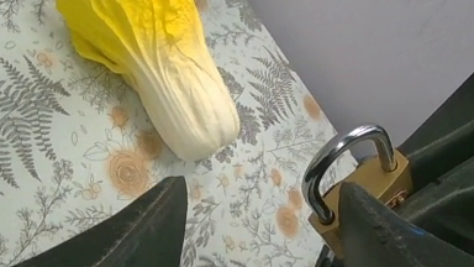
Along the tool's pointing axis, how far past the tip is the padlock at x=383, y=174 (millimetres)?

8 mm along the approach axis.

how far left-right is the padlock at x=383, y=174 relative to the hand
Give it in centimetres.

3.9 cm right, roughly.

